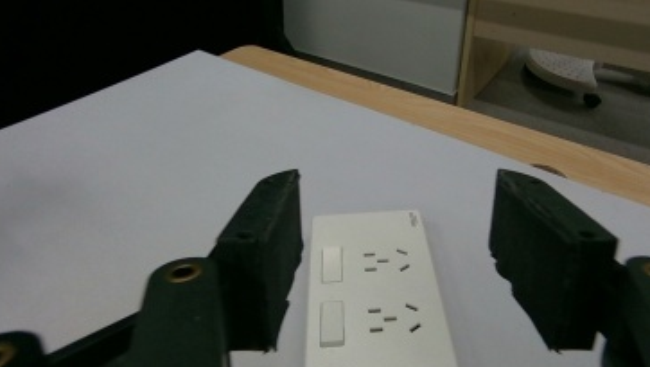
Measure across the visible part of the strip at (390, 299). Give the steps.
Actual span ≈ 8.4 cm
Edge pixels: (307, 299), (440, 299)
Span in pixels = 440 − 307 = 133 px
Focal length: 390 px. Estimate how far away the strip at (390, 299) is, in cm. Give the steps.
Depth = focal length × actual span / span in pixels = 390 × 8.4 / 133 = 24.6 cm
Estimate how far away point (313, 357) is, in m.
0.221
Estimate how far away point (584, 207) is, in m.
0.339
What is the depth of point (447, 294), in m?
0.278
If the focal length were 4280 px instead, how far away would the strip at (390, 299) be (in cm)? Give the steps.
Depth = focal length × actual span / span in pixels = 4280 × 8.4 / 133 = 270.3 cm
